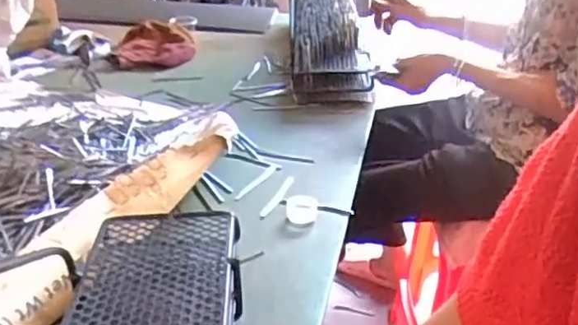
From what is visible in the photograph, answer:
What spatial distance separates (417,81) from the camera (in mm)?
1075

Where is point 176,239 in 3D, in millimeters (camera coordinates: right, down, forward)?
(-123, 84, 674)

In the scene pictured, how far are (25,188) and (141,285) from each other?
0.281 m

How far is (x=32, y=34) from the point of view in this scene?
1.402 m

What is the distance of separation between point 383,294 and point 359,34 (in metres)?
0.807

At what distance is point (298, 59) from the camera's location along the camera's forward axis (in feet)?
3.765

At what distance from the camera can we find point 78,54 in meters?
1.416

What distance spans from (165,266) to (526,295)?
17.70 inches

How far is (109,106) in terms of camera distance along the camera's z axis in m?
1.146

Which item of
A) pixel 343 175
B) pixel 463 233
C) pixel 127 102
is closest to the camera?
pixel 343 175

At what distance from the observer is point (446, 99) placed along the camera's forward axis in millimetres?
1334

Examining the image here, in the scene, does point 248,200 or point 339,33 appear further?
point 339,33

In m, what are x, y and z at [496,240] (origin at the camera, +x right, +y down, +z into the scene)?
(0.107, 0.040, 0.309)

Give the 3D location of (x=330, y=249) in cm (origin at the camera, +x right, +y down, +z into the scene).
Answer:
(5.3, 11.1, 77.4)

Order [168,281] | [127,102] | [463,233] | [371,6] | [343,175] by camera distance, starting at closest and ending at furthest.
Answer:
[168,281], [343,175], [463,233], [127,102], [371,6]

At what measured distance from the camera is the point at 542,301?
0.923 feet

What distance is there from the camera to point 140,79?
1312mm

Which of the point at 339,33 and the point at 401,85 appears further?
the point at 339,33

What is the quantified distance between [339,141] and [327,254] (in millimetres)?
332

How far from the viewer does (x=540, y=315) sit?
284 millimetres

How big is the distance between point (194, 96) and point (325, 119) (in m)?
0.316

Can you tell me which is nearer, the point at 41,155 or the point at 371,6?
the point at 41,155

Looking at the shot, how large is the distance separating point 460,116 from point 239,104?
1.450 feet
